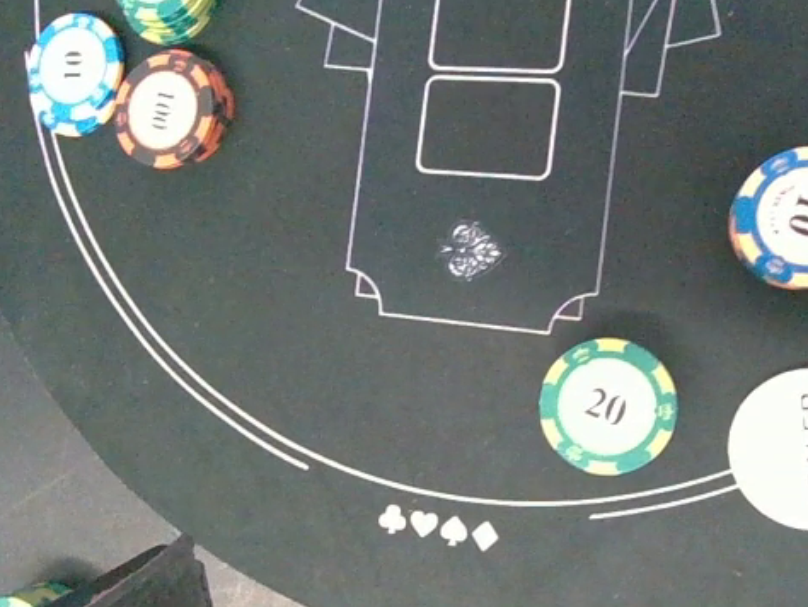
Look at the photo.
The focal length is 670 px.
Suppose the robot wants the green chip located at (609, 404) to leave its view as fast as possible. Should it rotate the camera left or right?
left

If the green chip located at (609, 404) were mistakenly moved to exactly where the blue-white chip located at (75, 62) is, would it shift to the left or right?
left

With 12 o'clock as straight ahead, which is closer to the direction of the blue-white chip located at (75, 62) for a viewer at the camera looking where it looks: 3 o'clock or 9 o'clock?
9 o'clock

